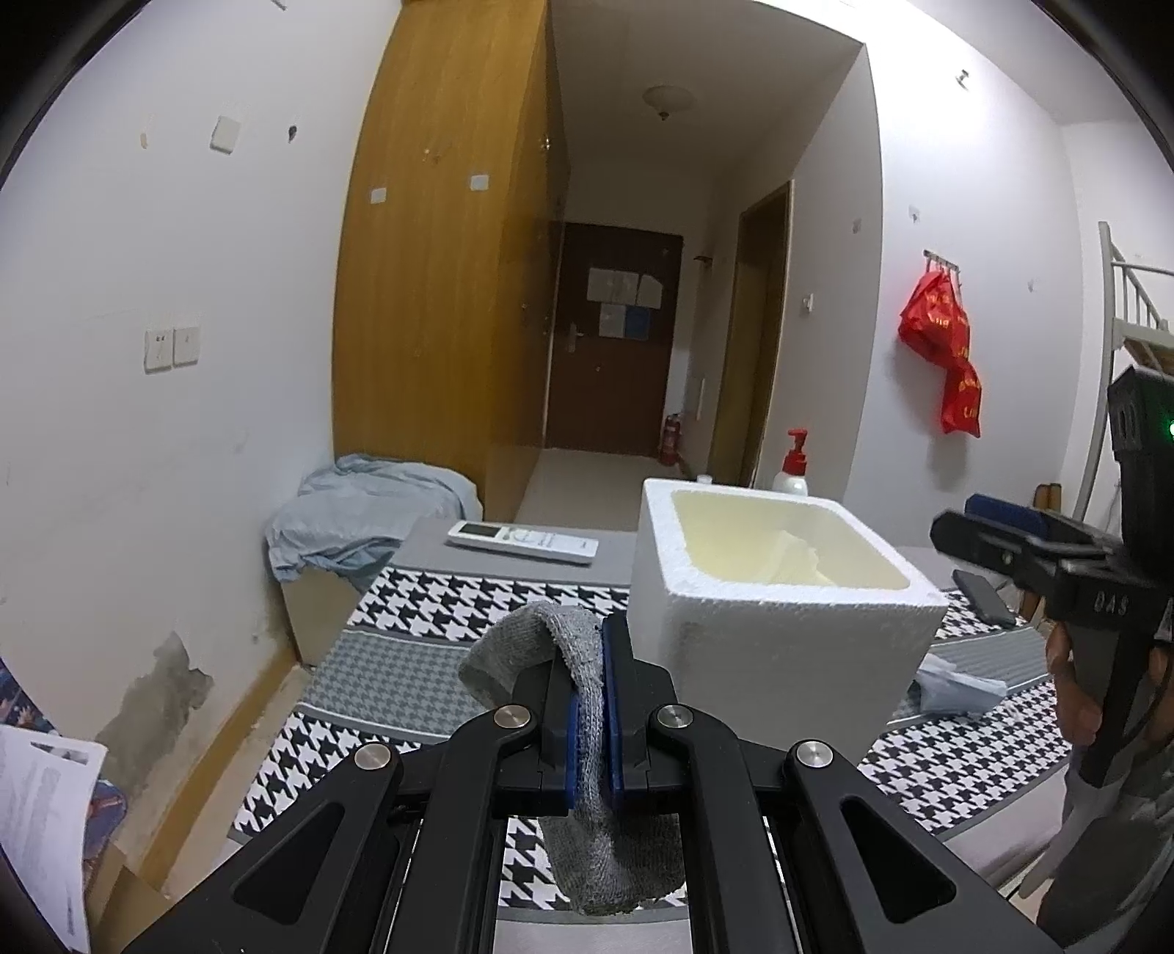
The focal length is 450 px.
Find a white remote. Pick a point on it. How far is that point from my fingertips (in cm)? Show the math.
Where the fingertips would meet: at (589, 629), depth ~ 13.1 cm
White remote: at (525, 541), depth ~ 56.3 cm
Forward = object depth - fingertip depth = 56.3 - 13.1 = 43.2 cm
Right of the fingertips ~ -8.1 cm
Down from the fingertips ~ 0.4 cm
Distance = sqrt(forward**2 + right**2 + down**2) = sqrt(43.2**2 + (-8.1)**2 + 0.4**2) = 44.0 cm
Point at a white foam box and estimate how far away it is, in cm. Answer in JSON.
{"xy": [764, 639], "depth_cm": 20.0}
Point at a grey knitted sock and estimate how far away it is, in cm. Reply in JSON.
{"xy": [536, 646], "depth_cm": 10.3}
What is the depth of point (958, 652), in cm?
39.6
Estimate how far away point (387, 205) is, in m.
1.145
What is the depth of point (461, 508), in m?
1.404
